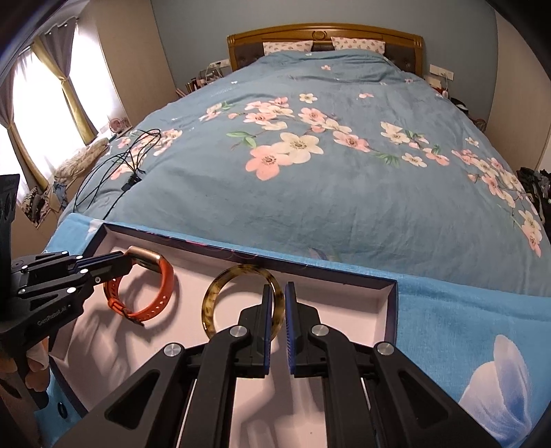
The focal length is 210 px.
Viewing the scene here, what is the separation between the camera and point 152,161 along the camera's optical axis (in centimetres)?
56.4

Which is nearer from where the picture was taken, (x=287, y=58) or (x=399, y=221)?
(x=399, y=221)

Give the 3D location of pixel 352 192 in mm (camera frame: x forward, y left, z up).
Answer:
(295, -113, 69)

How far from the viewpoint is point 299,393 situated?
10.6cm

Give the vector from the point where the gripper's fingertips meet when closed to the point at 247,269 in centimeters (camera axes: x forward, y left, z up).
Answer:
(1.7, 2.2, 1.5)

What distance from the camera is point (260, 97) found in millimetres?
562

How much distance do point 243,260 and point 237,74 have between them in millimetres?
1555

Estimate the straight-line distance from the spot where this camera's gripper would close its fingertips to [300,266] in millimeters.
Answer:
24

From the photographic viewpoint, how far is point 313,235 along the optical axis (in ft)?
0.96

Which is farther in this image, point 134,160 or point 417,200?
point 134,160

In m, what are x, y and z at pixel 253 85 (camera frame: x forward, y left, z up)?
(0.680, 0.092, 0.608)

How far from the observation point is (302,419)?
0.10 meters

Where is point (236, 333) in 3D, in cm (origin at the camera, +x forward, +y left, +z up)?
(7.7, 1.6, -3.8)

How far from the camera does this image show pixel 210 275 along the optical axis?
16.6 centimetres

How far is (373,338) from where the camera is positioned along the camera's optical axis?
4.72 inches

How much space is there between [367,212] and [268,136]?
245 mm

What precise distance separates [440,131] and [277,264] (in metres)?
0.73

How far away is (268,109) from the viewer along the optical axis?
0.49m

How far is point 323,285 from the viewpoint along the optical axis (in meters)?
0.14

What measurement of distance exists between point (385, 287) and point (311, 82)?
0.93m

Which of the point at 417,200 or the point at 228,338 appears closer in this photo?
the point at 228,338

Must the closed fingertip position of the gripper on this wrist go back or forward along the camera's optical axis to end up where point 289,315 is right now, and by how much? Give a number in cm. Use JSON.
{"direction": "back", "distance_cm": 3.9}

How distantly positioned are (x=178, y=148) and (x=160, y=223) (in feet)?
0.68

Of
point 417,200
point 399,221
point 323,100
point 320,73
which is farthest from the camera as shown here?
point 320,73

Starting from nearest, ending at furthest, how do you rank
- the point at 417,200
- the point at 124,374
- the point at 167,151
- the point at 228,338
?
the point at 228,338
the point at 124,374
the point at 417,200
the point at 167,151

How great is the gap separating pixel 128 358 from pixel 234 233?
232 millimetres

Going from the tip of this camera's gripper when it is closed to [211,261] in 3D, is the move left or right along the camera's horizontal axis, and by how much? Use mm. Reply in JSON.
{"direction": "left", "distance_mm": 52}
